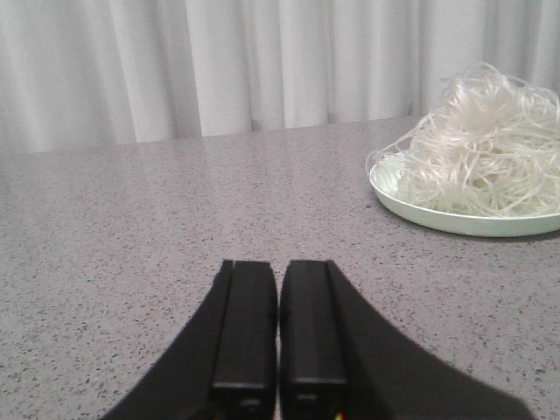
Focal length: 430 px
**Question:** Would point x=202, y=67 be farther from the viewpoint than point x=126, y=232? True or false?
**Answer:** true

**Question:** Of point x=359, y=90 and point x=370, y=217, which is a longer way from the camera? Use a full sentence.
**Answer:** Of point x=359, y=90 and point x=370, y=217, the camera is farther from point x=359, y=90.

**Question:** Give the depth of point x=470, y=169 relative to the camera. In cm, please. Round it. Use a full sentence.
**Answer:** The range from the camera to point x=470, y=169 is 32 cm.

